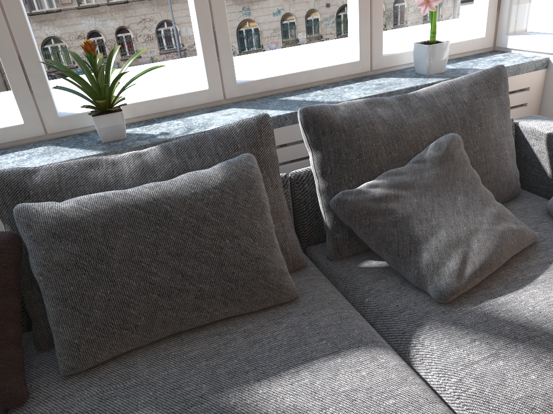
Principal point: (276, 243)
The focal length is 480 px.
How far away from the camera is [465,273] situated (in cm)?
130

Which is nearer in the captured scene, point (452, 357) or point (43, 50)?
point (452, 357)

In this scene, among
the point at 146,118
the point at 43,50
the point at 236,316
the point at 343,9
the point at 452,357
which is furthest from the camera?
the point at 43,50

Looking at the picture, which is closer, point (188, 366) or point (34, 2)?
point (188, 366)

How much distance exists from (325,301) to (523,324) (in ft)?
1.67

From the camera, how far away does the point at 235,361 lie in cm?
117

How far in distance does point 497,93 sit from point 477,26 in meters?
29.6

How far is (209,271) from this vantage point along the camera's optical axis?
1.26 m

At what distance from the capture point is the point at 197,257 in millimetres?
1252

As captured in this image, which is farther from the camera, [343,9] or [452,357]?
[343,9]

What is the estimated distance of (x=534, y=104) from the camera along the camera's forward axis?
217 cm

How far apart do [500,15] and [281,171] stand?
138 centimetres

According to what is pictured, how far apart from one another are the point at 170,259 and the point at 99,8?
5570 centimetres

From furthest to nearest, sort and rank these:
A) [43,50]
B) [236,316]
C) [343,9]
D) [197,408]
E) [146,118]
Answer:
[43,50] → [343,9] → [146,118] → [236,316] → [197,408]

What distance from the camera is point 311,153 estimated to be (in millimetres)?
1528

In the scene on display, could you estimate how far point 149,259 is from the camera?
122 centimetres

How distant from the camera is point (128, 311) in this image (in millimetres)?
1198

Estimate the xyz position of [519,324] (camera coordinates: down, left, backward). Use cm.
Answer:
(20, -61, -120)

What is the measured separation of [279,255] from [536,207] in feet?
3.31

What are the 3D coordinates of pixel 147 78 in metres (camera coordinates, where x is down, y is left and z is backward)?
(-16.43, 12.94, -47.78)

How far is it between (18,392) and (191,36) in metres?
54.3

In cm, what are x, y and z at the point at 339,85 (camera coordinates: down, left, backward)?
(-67, -27, -203)

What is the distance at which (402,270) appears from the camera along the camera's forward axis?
138cm
